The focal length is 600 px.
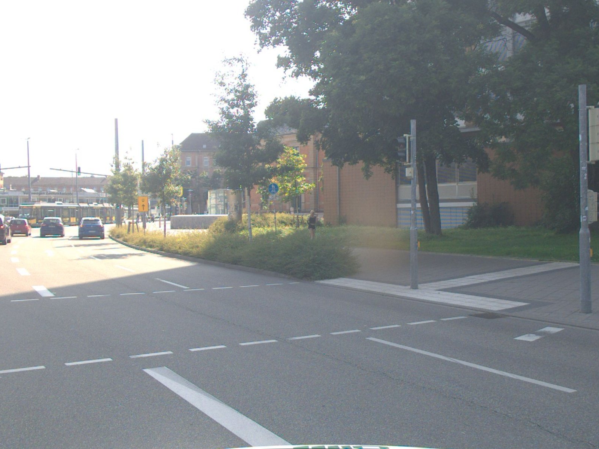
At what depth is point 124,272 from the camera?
18164 mm

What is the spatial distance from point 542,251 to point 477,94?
494 centimetres

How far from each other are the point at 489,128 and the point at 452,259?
4.14m

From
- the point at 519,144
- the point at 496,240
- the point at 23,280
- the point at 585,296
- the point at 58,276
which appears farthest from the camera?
the point at 496,240

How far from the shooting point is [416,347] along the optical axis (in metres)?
7.42

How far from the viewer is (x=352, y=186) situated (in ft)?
138

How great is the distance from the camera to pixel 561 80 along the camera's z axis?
668 inches

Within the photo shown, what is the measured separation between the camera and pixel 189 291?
13397mm

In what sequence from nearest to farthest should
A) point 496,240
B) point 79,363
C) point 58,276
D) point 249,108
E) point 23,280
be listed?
point 79,363 → point 23,280 → point 58,276 → point 249,108 → point 496,240

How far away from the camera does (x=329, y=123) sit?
27.8 meters

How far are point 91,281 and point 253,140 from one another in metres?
7.16

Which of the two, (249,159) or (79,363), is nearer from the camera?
(79,363)

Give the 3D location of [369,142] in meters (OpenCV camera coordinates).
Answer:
(3.16, -3.56, 27.36)

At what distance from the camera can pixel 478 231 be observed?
2733cm

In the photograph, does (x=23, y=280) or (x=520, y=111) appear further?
(x=520, y=111)

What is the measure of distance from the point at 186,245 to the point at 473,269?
12638 mm

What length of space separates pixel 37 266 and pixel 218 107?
26.4ft

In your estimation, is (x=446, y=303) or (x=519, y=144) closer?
(x=446, y=303)

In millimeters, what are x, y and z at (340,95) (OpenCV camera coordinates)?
(1298, -3861, 18960)

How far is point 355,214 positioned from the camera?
41.8 metres

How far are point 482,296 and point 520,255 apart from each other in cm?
673

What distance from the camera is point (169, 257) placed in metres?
25.4

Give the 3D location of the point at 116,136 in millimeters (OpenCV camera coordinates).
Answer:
(-18129, -8331, 60181)
